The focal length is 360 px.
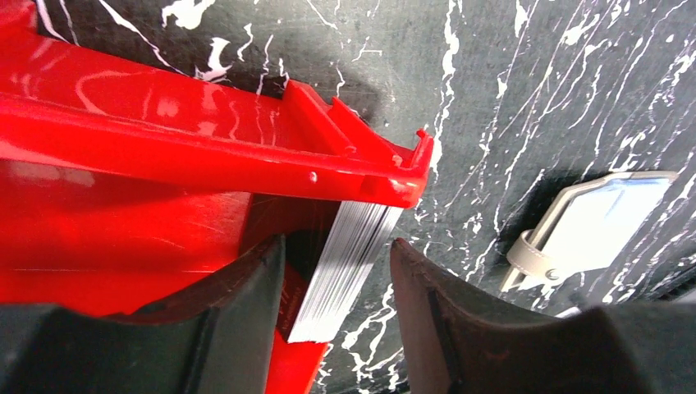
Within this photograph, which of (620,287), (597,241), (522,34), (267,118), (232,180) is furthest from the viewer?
(620,287)

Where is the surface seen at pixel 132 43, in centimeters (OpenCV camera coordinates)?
(-7.2, -5.4, 12.0)

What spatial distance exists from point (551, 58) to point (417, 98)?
8.2 centimetres

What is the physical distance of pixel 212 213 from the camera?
0.167m

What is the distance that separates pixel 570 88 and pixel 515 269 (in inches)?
5.61

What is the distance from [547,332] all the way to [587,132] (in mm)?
251

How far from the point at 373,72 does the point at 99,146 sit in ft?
0.401

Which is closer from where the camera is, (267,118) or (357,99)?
(267,118)

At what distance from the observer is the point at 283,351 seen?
0.161 meters

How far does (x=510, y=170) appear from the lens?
0.761 ft

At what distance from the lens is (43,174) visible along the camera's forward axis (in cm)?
13.1

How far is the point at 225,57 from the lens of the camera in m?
0.133

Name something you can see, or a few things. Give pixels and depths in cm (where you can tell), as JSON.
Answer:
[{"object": "credit cards", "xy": [349, 267], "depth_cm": 14.2}, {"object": "red tray", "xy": [164, 123]}]

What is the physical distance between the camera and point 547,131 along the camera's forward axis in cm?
22.3

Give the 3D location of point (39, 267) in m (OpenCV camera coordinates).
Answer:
(-0.130, 0.029, 0.150)

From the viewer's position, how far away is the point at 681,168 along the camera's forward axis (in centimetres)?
31.7

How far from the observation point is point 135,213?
15.3 centimetres

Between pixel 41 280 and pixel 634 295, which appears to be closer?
pixel 41 280
